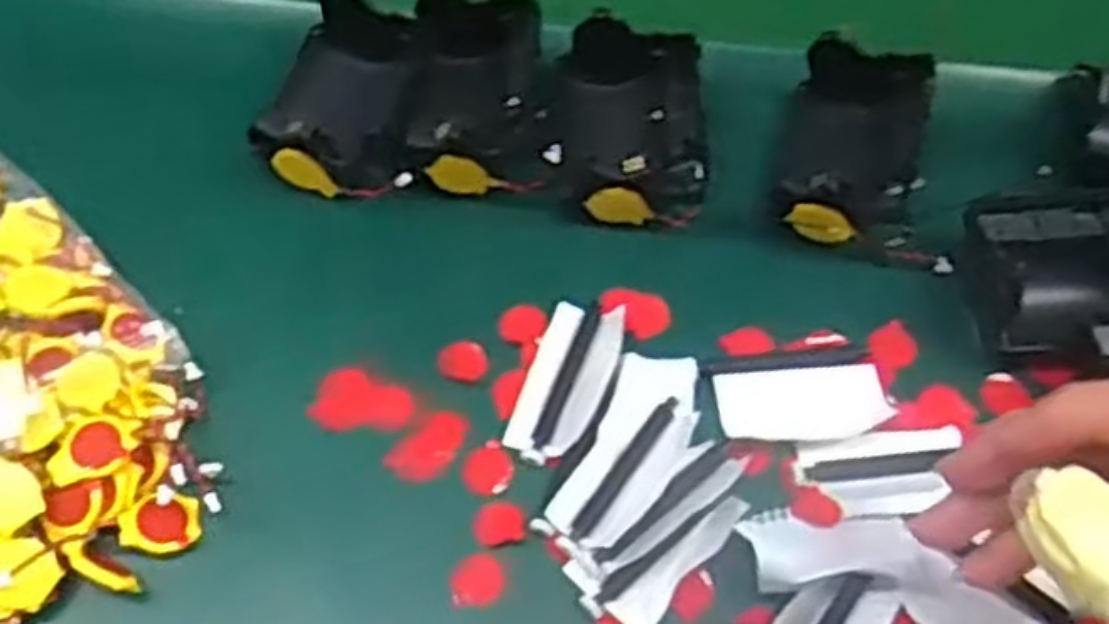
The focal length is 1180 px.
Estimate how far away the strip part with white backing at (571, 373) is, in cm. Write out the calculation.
Endpoints: (597, 310), (535, 464)
Actual size ≈ 5.6 cm
Apparent size = sqrt((597 - 535)^2 + (464 - 310)^2) = 166 px
Distance from the camera = focal length * actual size / apparent size = 1180 * 5.6 / 166 = 39.8 cm
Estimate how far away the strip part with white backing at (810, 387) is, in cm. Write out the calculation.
Endpoints: (715, 405), (884, 387)
Actual size ≈ 5.9 cm
Apparent size = sqrt((884 - 715)^2 + (405 - 387)^2) = 170 px
Distance from the camera = focal length * actual size / apparent size = 1180 * 5.9 / 170 = 41.0 cm
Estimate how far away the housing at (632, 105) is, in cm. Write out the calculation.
Endpoints: (604, 10), (604, 224)
Actual size ≈ 7.9 cm
Apparent size = 224 - 10 = 214 px
Distance from the camera = focal length * actual size / apparent size = 1180 * 7.9 / 214 = 43.6 cm
